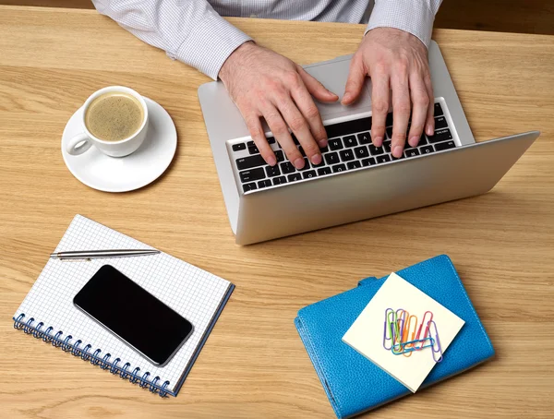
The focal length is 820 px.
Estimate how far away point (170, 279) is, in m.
1.003
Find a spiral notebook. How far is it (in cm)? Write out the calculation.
Location: (147, 274)
Edge pixels: (32, 289), (213, 324)
Apparent span = √((213 - 32)² + (324 - 289)²) = 184 px
Real span ≈ 22.2 cm
Distance = focal length × real span / apparent span = 820 × 22.2 / 184 = 98.9 cm
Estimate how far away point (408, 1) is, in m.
1.145
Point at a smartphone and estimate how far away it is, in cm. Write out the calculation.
Location: (133, 315)
Edge pixels: (87, 282), (179, 347)
Apparent span = √((179 - 87)² + (347 - 282)²) = 113 px
Real span ≈ 13.5 cm
Distance = focal length × real span / apparent span = 820 × 13.5 / 113 = 98.0 cm
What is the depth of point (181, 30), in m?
1.093
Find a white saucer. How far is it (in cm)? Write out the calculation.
Location: (126, 165)
Edge pixels: (69, 170), (176, 141)
Apparent span = √((176 - 69)² + (170 - 141)²) = 111 px
Real span ≈ 14.0 cm
Distance = focal length × real span / apparent span = 820 × 14.0 / 111 = 103.4 cm
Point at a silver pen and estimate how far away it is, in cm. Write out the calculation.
Location: (102, 254)
Edge pixels: (50, 256), (159, 251)
Apparent span = √((159 - 50)² + (256 - 251)²) = 109 px
Real span ≈ 13.3 cm
Distance = focal length × real span / apparent span = 820 × 13.3 / 109 = 100.1 cm
